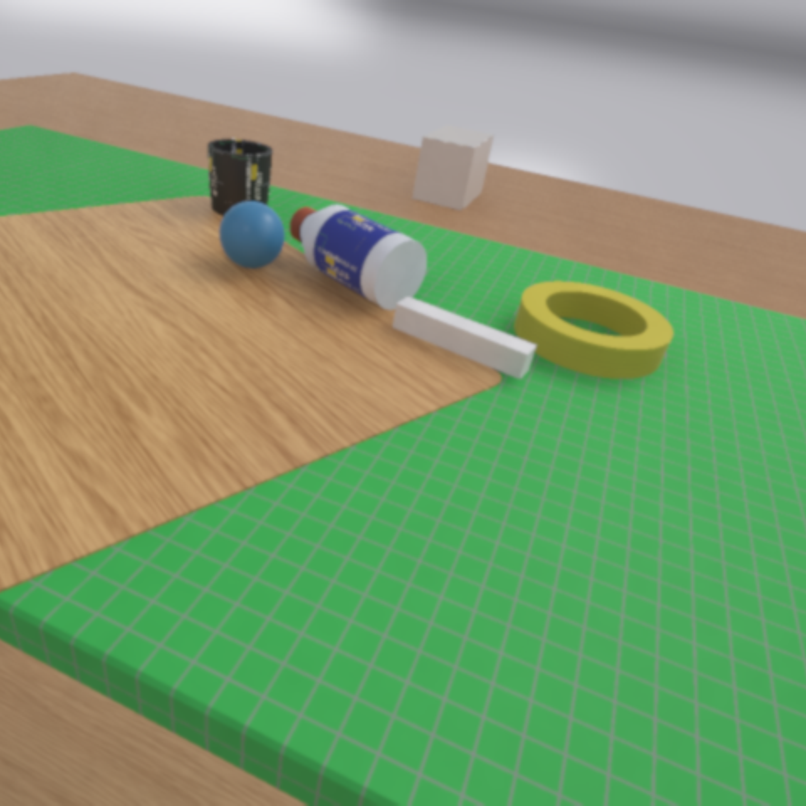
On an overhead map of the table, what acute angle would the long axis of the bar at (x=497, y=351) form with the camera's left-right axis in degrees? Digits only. 30
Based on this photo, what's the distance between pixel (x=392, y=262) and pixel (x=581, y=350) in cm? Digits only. 14.9
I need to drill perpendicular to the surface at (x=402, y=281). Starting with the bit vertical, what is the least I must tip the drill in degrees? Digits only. 90
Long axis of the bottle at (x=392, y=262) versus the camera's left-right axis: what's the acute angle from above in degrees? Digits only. 45
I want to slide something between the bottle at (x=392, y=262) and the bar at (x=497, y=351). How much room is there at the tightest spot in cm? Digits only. 1.7
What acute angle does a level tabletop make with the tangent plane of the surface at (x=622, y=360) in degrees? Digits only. 90
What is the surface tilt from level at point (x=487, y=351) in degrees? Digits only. 90
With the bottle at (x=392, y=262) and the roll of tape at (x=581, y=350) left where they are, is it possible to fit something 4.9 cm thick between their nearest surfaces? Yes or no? Yes.
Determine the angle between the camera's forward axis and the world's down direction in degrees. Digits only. 57
